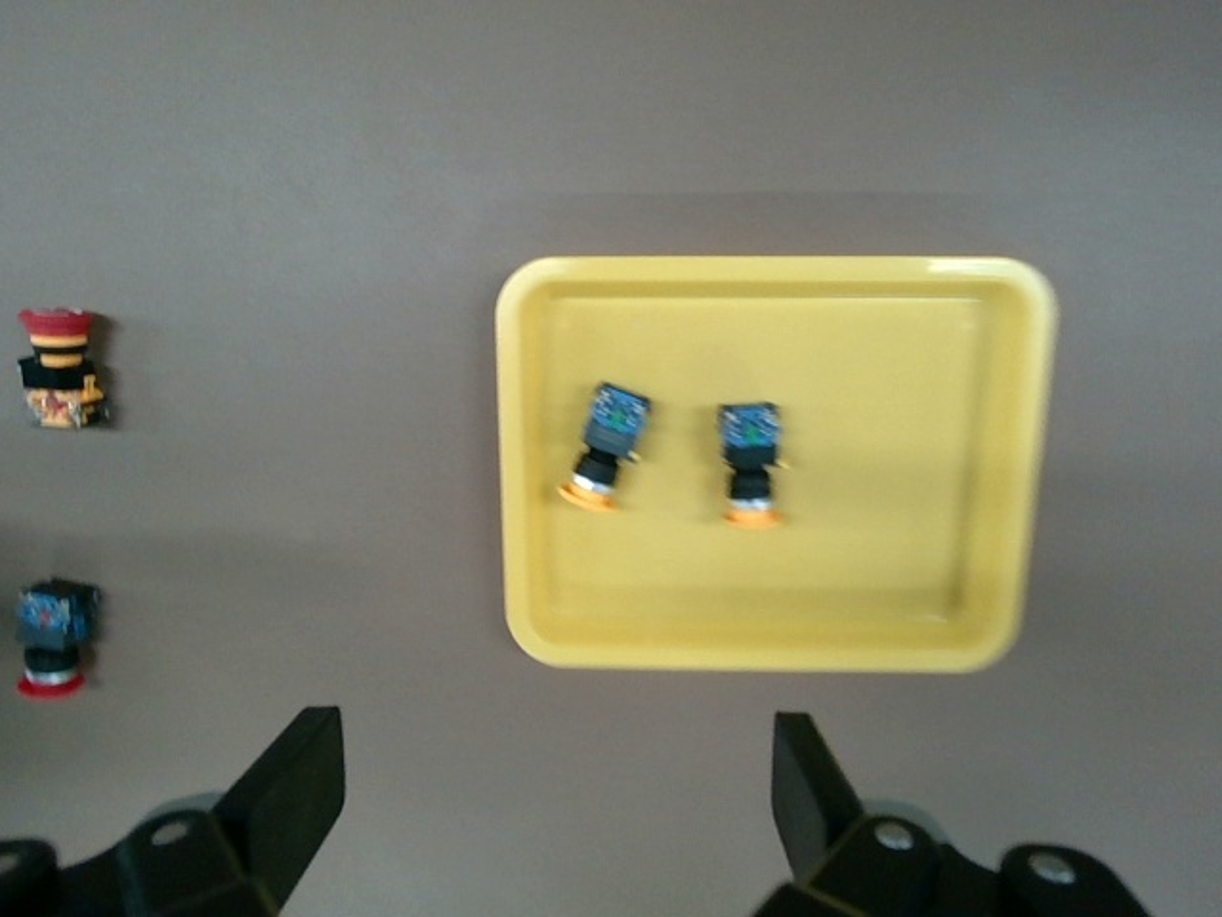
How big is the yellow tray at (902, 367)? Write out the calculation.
Actual size ≈ 33.4 cm
Edges: (501, 464), (1037, 464)
Size in the image = 1037 - 501 = 536 px
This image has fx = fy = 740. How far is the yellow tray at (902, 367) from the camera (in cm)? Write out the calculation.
Depth = focal length · actual size / size in the image = 740 · 33.4 / 536 = 46.1 cm
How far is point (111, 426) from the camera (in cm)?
50.3
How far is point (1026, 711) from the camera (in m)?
0.518
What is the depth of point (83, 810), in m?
0.570
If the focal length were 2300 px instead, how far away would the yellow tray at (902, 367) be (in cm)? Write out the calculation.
Depth = focal length · actual size / size in the image = 2300 · 33.4 / 536 = 143.3 cm
